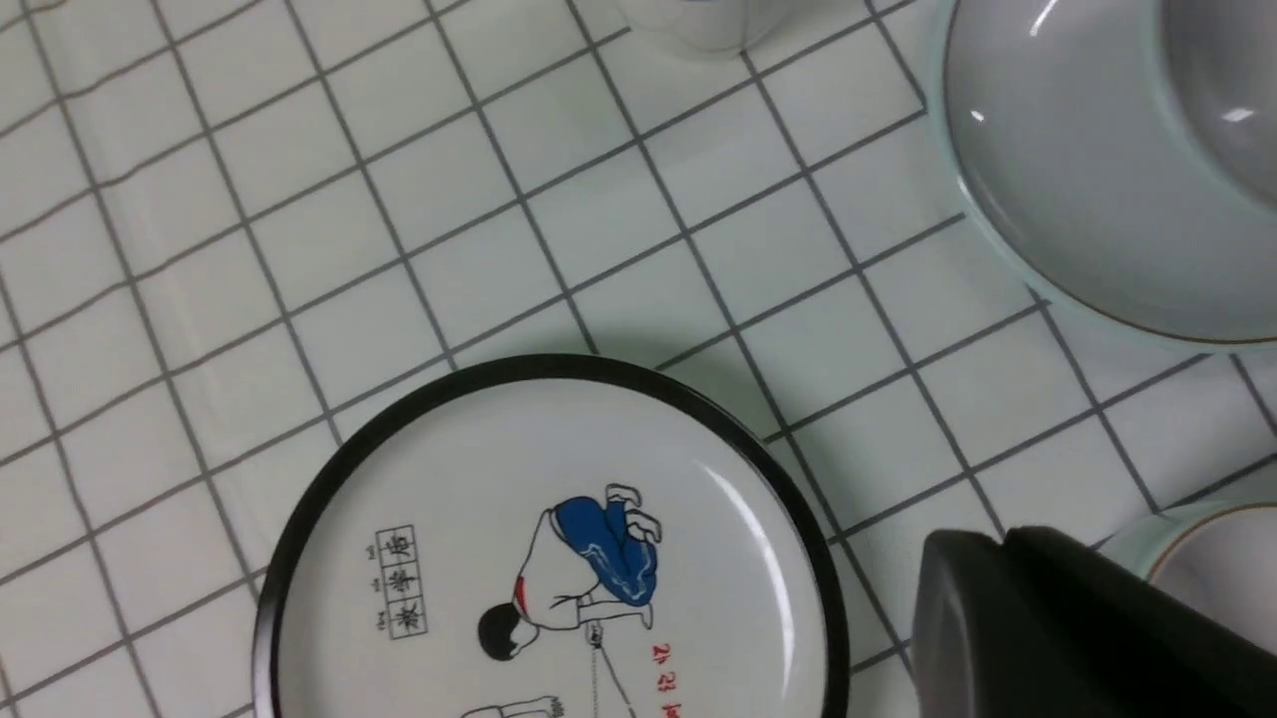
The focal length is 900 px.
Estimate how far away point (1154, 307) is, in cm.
28.7
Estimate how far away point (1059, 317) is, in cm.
30.6
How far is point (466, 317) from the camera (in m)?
0.322
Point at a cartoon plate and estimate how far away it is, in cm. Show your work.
Position in the image: (552, 559)
Edges: (281, 536), (821, 536)
Apparent size = 821 - 281 = 540 px
Actual size: about 17.3 cm
Distance = focal length * actual size / apparent size = 900 * 17.3 / 540 = 28.8 cm
